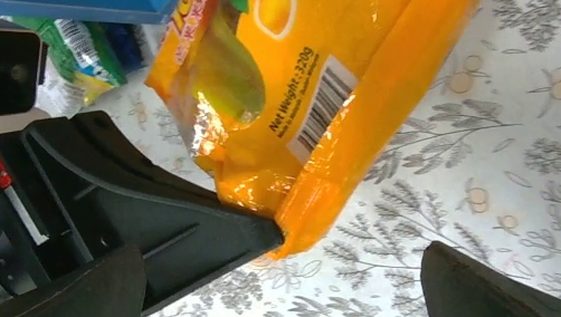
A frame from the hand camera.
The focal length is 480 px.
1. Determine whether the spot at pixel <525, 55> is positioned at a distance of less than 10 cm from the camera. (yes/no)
no
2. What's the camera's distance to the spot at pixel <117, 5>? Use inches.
12.7 in
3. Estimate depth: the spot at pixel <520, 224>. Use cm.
24.3 cm
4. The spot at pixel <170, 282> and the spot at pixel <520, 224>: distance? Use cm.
17.6 cm
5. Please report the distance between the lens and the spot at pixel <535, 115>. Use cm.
23.1 cm
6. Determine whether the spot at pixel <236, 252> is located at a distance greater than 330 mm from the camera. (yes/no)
no
